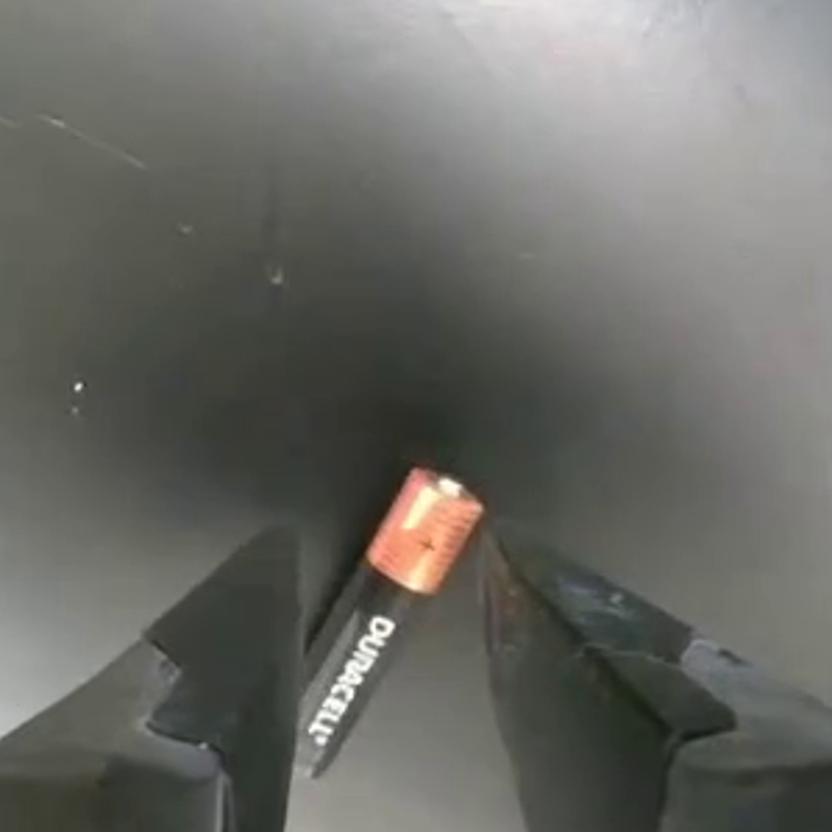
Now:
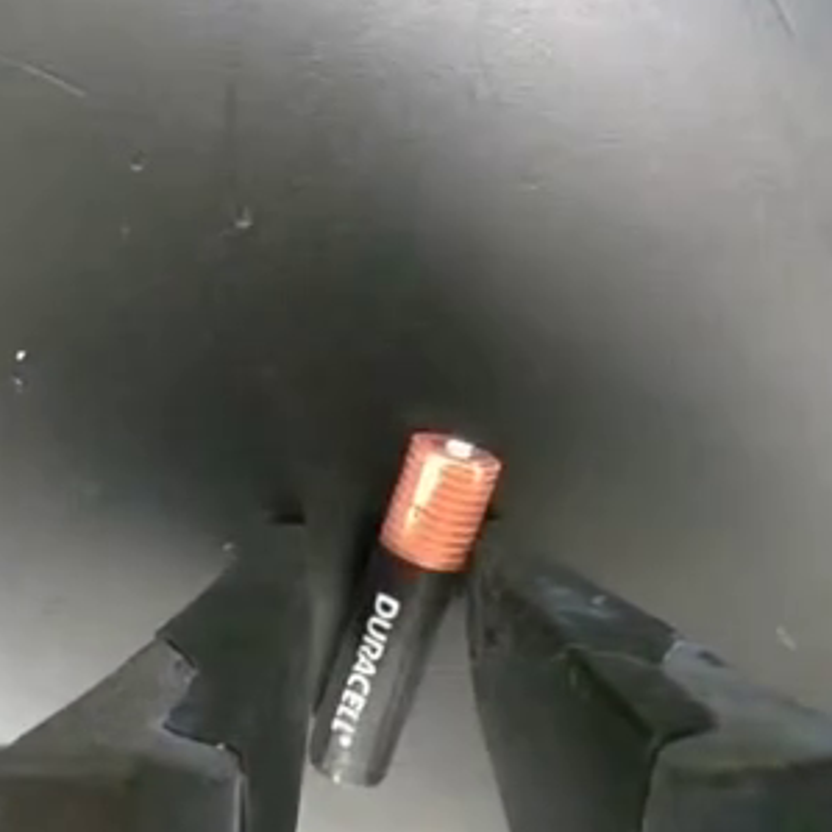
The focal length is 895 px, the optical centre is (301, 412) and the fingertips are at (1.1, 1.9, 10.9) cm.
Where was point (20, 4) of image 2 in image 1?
[95, 88]
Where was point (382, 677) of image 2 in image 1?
[362, 685]
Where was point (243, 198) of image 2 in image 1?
[278, 260]
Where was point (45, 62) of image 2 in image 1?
[111, 138]
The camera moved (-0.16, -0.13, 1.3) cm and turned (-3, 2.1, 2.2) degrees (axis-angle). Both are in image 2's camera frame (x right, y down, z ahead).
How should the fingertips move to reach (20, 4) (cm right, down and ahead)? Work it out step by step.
In image 1: (95, 88)
Lens distortion: small
Without the rotation = (95, 88) rotated by (3, -2.1, -2.2) degrees = (42, 40)
Parallax in y = 40 − 4 = 36 px
Pixels from centre = 40 − 412 = -372 px
Depth = (focal length × move down − pixels from centre × move ahead) / parallax = (895 × (-0.13) − (-372) × 1.3) / 36 = (-116.35 − (-483.6)) / 36 = 367.25 / 36 = 10.2 cm
Right of the camera = (x − centre x) × depth / focal length = (20 − 301) × 10.2 / 895 = -3.2 cm
Down from the camera = (y − centre y) × depth / focal length = (4 − 412) × 10.2 / 895 = -4.6 cm
From the fingertips = (right, down, depth) − fingertips = (-3.2, -4.6, 10.2) − (1.1, 1.9, 10.9) = (-4.3, -6.5, -0.7) cm
Is that point where the fingertips would close? no
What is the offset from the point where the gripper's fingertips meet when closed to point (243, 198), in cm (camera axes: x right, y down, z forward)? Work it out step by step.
In image 1: (278, 260)
Lens distortion: small
Without the rotation = (278, 260) rotated by (3, -2.1, -2.2) degrees = (238, 213)
Parallax in y = 213 − 198 = 15 px
Pixels from centre = 213 − 412 = -199 px
Depth = (focal length × move down − pixels from centre × move ahead) / parallax = (895 × (-0.13) − (-199) × 1.3) / 15 = (-116.35 − (-258.7)) / 15 = 142.35 / 15 = 9.5 cm
Right of the camera = (x − centre x) × depth / focal length = (243 − 301) × 9.5 / 895 = -0.6 cm
Down from the camera = (y − centre y) × depth / focal length = (198 − 412) × 9.5 / 895 = -2.3 cm
From the fingertips = (right, down, depth) − fingertips = (-0.6, -2.3, 9.5) − (1.1, 1.9, 10.9) = (-1.7, -4.2, -1.4) cm
Is that point where the fingertips would close? no
